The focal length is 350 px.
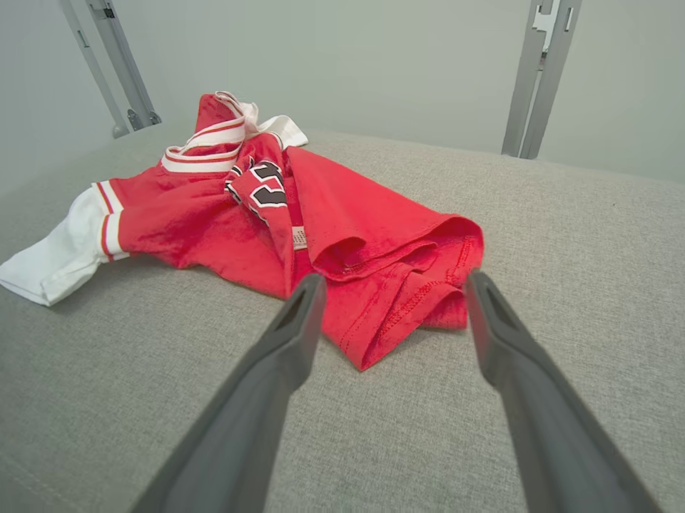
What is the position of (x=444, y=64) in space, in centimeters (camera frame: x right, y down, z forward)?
(19.7, -37.4, 66.0)

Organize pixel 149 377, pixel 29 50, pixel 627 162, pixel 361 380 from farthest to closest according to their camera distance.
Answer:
pixel 29 50, pixel 627 162, pixel 149 377, pixel 361 380

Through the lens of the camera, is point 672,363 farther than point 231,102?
No

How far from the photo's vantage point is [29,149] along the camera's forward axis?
78.4cm

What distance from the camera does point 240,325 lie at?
0.257 metres

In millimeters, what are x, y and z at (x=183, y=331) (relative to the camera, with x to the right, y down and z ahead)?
(-112, 53, 262)

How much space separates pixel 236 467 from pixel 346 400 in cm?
15.7

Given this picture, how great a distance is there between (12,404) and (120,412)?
0.288 feet

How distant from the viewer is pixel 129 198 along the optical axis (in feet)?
1.199

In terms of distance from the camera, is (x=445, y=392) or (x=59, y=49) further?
(x=59, y=49)

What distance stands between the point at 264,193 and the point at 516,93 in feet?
1.916

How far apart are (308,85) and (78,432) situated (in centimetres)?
77.1

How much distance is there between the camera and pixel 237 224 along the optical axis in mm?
312

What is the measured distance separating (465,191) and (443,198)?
28 millimetres

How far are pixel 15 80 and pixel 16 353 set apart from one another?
2.464 feet

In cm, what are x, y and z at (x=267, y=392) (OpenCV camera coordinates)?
(-1.5, 2.8, 7.5)

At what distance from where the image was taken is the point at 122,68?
94.5 centimetres

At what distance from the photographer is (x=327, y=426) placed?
0.663 ft

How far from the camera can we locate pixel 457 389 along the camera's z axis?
20.3cm

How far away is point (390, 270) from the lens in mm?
242

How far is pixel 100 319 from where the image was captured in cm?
28.2

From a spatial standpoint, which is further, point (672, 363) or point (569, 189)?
point (569, 189)

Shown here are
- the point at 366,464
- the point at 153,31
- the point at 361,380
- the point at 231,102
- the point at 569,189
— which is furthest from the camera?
the point at 153,31
